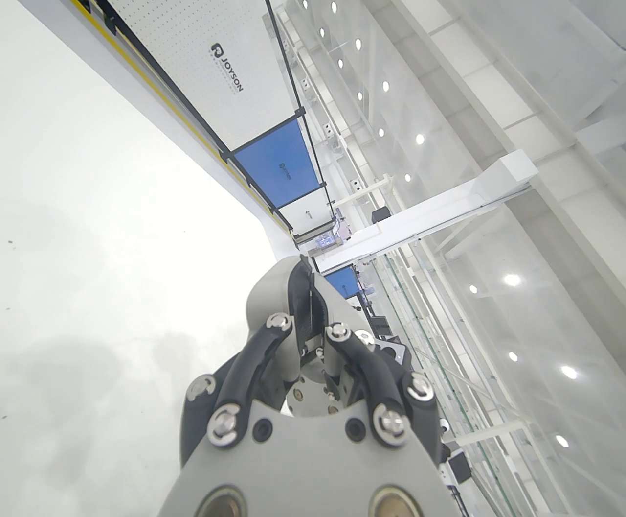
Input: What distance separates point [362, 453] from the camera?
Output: 0.06m
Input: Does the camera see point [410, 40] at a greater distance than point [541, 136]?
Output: Yes
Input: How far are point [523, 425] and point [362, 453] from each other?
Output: 6.41m
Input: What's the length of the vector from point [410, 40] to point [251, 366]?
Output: 5.70m
